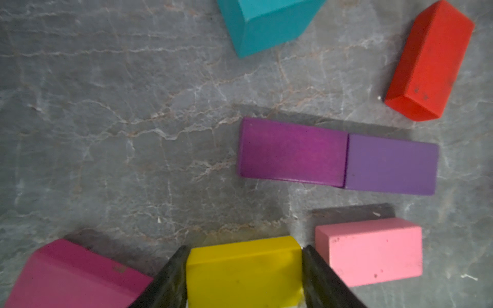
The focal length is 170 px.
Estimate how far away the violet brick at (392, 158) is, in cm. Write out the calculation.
True size ≈ 2.9 cm
Edge pixels: (389, 192), (394, 139)
Size in the image = sqrt((394 - 389)^2 + (192 - 139)^2) = 53 px
Depth = focal length * true size / size in the image = 170 * 2.9 / 53 = 9.3 cm
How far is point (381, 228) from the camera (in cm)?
10.1
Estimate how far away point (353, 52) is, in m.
0.110
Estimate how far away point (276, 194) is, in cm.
10.4
